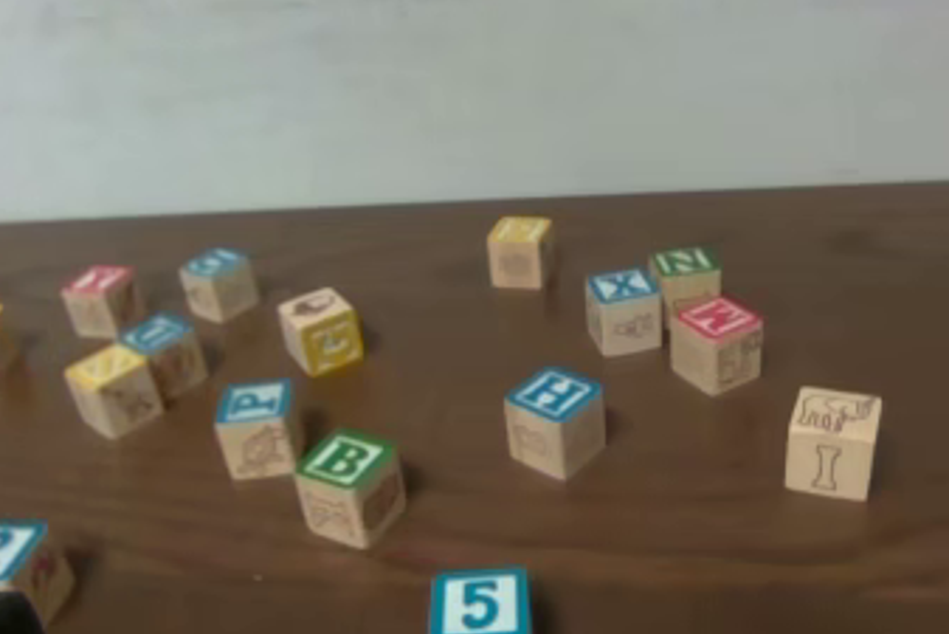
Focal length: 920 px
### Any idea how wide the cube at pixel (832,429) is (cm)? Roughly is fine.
3 centimetres wide.

